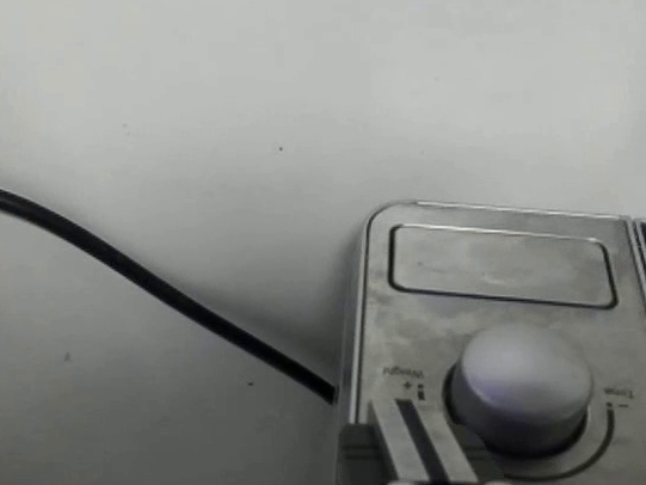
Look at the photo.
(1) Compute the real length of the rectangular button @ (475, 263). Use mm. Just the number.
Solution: 60
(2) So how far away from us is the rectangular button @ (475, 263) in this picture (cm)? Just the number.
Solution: 23
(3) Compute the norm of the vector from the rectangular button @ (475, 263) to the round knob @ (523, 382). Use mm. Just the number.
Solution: 53
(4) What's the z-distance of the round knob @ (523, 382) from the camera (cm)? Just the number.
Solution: 19
